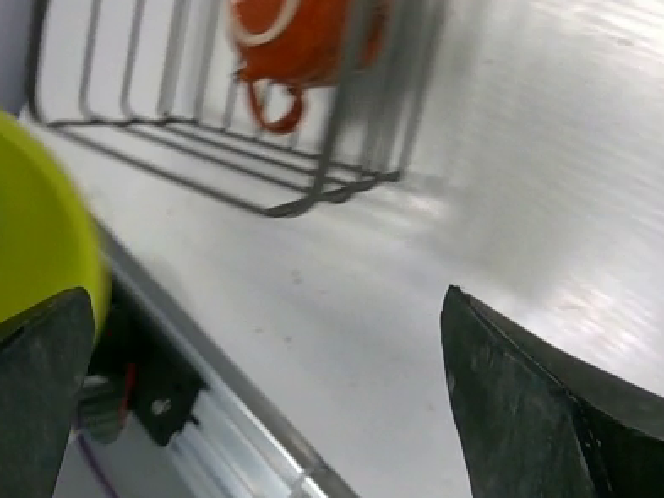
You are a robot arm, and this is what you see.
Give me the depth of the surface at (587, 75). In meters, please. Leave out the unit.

0.308

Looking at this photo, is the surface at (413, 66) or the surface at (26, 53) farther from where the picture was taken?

surface at (26, 53)

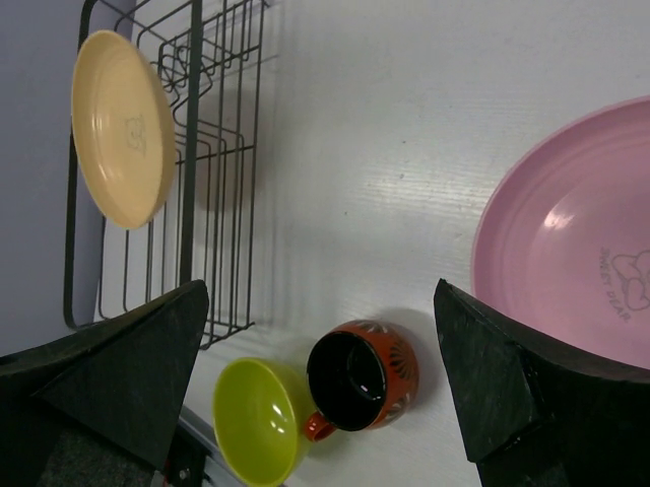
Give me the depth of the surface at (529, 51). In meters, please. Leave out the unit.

0.281

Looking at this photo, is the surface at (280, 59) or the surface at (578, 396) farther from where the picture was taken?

surface at (280, 59)

